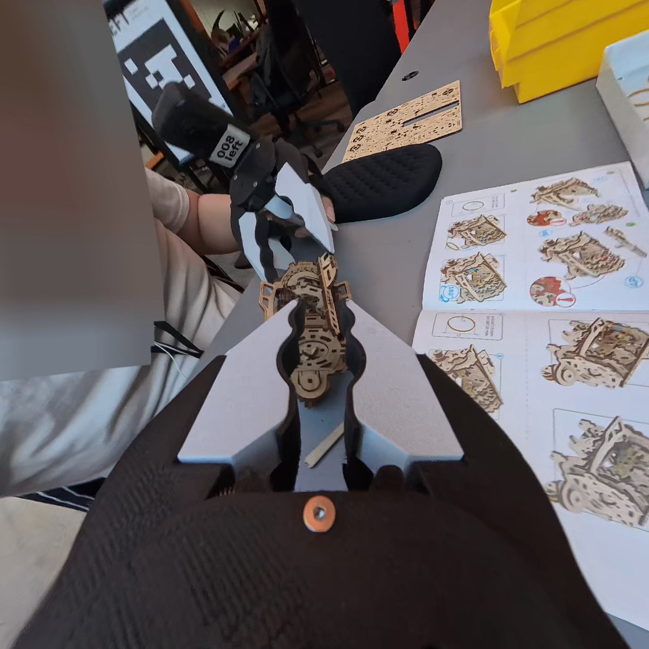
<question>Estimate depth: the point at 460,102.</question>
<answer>398 millimetres</answer>
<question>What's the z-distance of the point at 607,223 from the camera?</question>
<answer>197 millimetres</answer>
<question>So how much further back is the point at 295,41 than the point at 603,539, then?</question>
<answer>1967 millimetres</answer>
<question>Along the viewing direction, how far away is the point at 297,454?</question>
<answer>206 millimetres</answer>
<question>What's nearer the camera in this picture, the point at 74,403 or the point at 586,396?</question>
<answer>The point at 586,396</answer>
